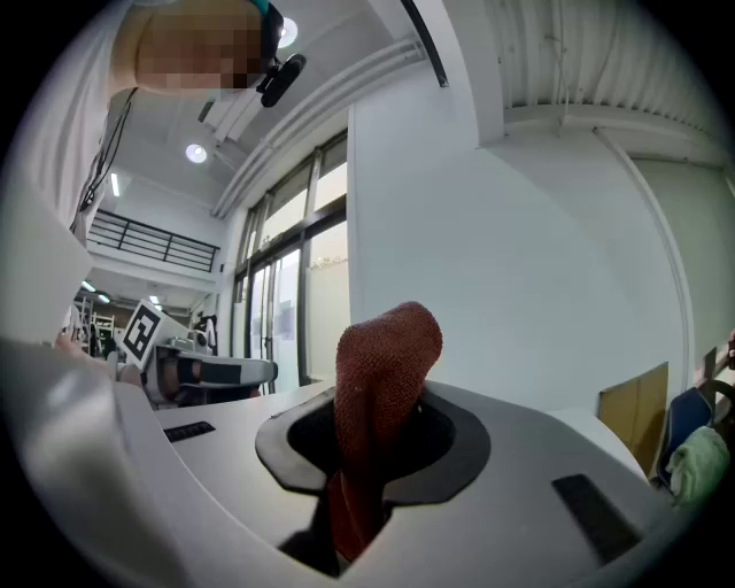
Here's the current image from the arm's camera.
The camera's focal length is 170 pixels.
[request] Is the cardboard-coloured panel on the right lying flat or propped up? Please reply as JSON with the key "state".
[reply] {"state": "propped up"}
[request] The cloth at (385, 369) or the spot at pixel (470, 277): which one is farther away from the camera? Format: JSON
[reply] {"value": "spot at pixel (470, 277)"}
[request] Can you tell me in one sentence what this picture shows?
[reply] A wide fisheye view of a bright, white-walled indoor space, with a reddish-brown textured fabric-like item at a dark-rimmed opening in the foreground and a person with a blurred face at the upper left.
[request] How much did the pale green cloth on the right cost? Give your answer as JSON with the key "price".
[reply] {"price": "can't tell from the photo"}
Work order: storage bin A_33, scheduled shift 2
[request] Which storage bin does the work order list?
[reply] Bin A_33
